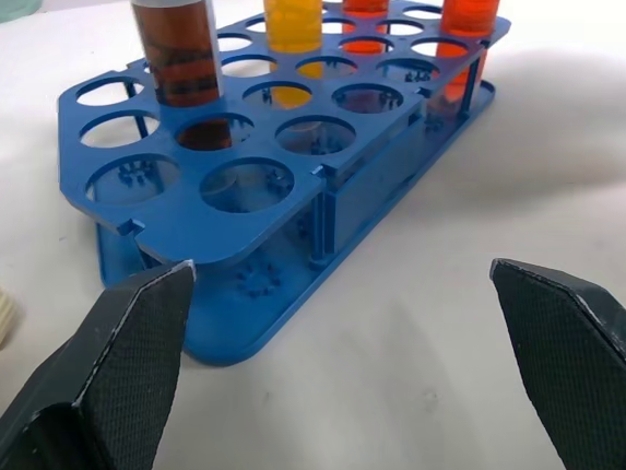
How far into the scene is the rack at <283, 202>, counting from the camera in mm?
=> 121
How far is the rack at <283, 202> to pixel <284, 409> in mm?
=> 58
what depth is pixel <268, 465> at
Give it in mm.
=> 111
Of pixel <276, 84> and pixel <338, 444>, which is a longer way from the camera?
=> pixel <276, 84>
